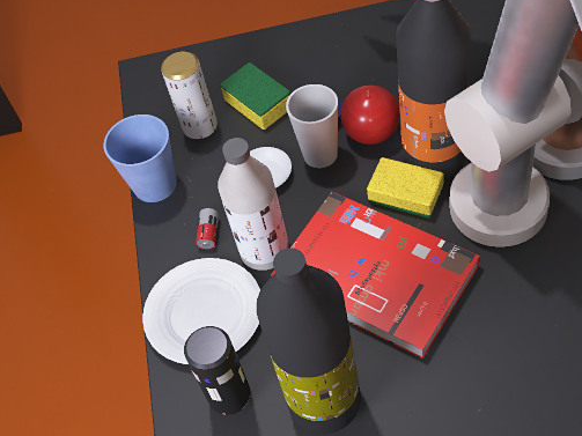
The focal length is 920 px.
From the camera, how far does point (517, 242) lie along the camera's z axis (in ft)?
3.852

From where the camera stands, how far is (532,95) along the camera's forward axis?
965 mm

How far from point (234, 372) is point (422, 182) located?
0.377 meters

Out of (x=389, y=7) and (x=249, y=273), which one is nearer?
(x=249, y=273)

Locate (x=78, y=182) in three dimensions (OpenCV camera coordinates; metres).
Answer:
(-0.594, -0.100, 2.575)

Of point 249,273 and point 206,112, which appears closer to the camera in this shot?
point 249,273

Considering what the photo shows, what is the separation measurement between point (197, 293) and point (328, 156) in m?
0.264

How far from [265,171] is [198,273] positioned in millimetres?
193

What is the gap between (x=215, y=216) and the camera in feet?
4.096

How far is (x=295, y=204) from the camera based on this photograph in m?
1.267

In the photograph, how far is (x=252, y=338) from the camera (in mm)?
1156

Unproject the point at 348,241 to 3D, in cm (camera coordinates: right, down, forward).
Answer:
(7.5, 3.0, 119.1)

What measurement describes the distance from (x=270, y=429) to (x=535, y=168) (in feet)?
1.638

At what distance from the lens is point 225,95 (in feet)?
4.525

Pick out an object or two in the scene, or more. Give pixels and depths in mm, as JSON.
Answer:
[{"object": "book", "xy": [388, 271], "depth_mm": 1158}, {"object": "battery", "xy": [207, 228], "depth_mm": 1232}, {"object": "bottle", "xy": [432, 75], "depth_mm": 1092}, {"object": "sponge", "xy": [405, 187], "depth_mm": 1219}]

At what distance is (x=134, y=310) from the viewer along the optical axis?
2309mm

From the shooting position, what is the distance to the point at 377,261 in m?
1.167
